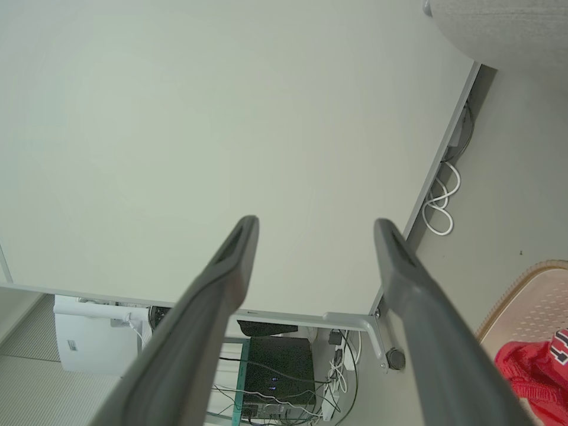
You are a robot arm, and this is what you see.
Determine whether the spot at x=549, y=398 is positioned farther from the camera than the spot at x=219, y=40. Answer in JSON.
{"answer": false}

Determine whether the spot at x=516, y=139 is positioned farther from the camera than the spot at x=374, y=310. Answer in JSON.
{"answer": false}

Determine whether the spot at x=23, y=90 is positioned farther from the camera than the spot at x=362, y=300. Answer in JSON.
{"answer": false}

